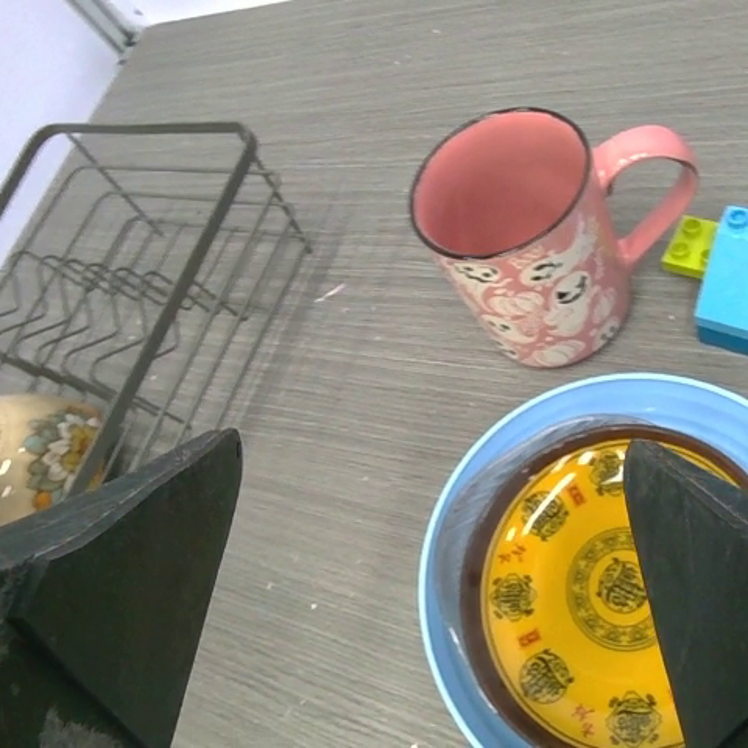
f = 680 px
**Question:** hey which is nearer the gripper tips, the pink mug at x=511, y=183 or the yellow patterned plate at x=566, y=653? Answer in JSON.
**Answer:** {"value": "yellow patterned plate"}

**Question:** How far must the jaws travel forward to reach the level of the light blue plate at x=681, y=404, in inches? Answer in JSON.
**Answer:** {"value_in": 4.5}

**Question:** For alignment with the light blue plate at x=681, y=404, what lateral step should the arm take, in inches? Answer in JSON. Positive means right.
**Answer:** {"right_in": 4.7}

